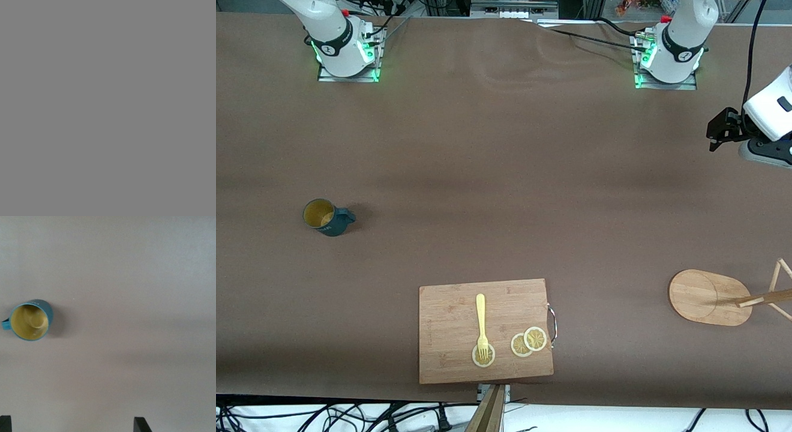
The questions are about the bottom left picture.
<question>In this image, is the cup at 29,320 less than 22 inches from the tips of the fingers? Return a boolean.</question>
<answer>True</answer>
